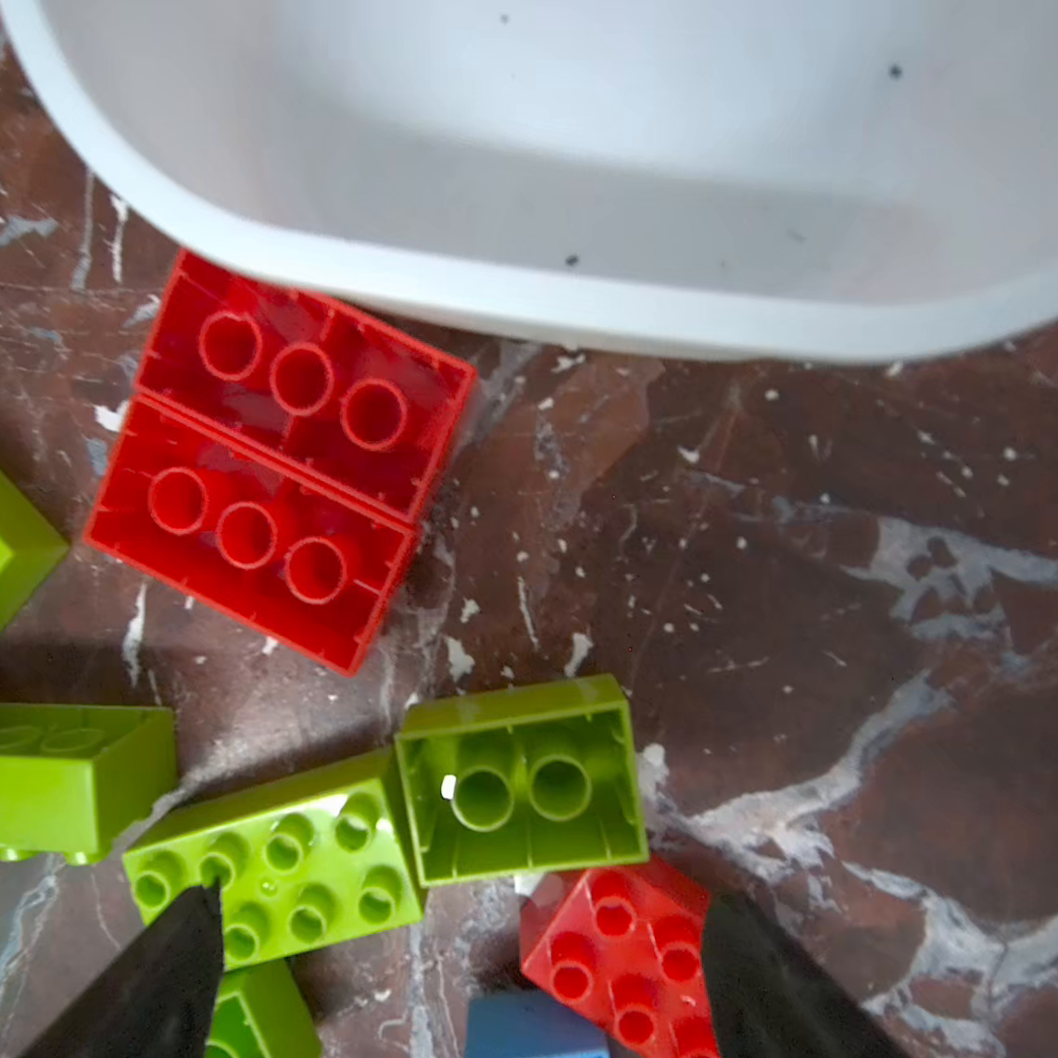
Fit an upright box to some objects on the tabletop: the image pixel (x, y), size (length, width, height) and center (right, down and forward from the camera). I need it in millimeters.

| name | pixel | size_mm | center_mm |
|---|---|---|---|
| green toy brick | [540, 777] | [48, 35, 23] | [-2, 50, 139] |

